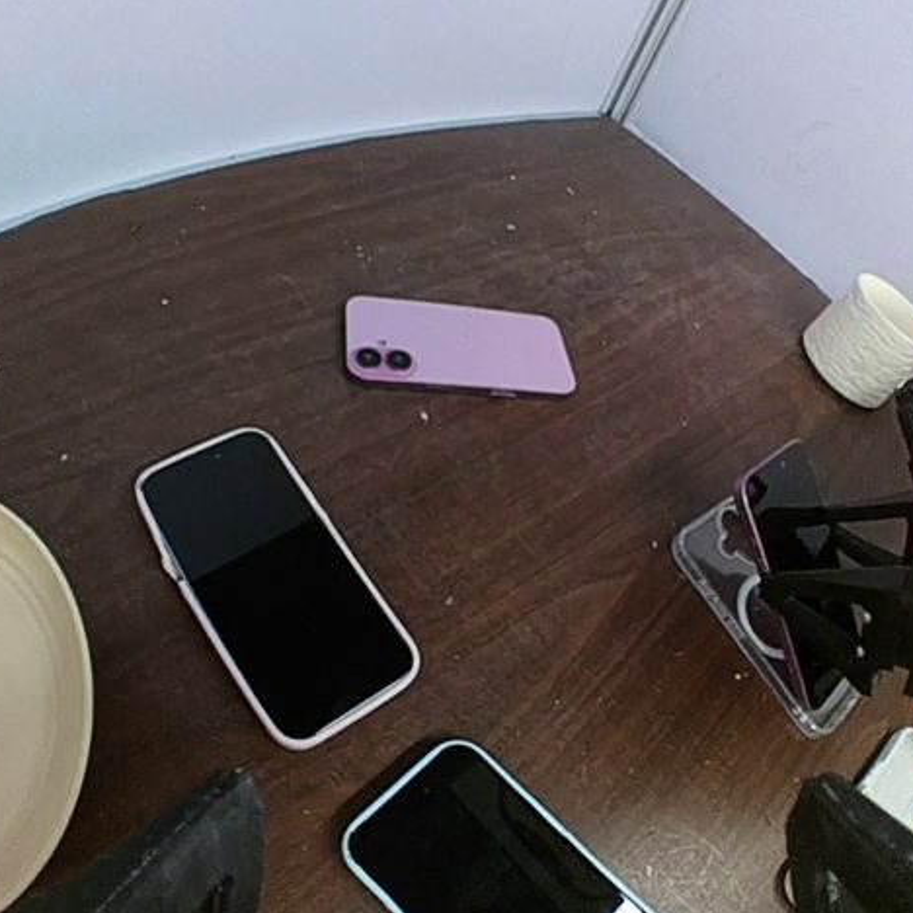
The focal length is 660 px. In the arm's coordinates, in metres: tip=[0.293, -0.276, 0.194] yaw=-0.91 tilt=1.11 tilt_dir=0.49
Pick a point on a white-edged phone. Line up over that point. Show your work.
White-edged phone: pixel (293, 615)
Going straight down, the gripper lands at: (385, 872)
Error right in the picture ≈ -0.051 m
Error up in the picture ≈ 0.103 m
Picture right, in the arm's axes = (cos(yaw), sin(yaw)) = (cos(-0.91), sin(-0.91)) = (0.614, -0.790)
Picture up, in the arm's axes = (-sin(yaw), cos(yaw)) = (0.790, 0.614)
Move = error right * picture right + error up * picture up = -0.051 * (0.614, -0.790) + 0.103 * (0.790, 0.614) = (0.050, 0.104) m
Target = tip + move = (0.293, -0.276) + (0.050, 0.104) = (0.343, -0.172) m
Length of the move = sqrt(0.050^2 + 0.104^2) = 0.115 m
Lined up before moving (within 0.02 m)? 0.115 >= 0.02, so no
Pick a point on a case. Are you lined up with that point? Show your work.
Case: pixel (713, 553)
Going straight down, the gripper lands at: (385, 872)
Error right in the picture ≈ 0.179 m
Error up in the picture ≈ 0.189 m
Picture right, in the arm's axes = (cos(yaw), sin(yaw)) = (cos(-0.91), sin(-0.91)) = (0.614, -0.790)
Picture up, in the arm's axes = (-sin(yaw), cos(yaw)) = (0.790, 0.614)
Move = error right * picture right + error up * picture up = 0.179 * (0.614, -0.790) + 0.189 * (0.790, 0.614) = (0.259, -0.025) m
Target = tip + move = (0.293, -0.276) + (0.259, -0.025) = (0.552, -0.301) m
Length of the move = sqrt(0.259^2 + (-0.025)^2) = 0.260 m
Lined up (within 0.02 m)? 0.260 >= 0.02, so no
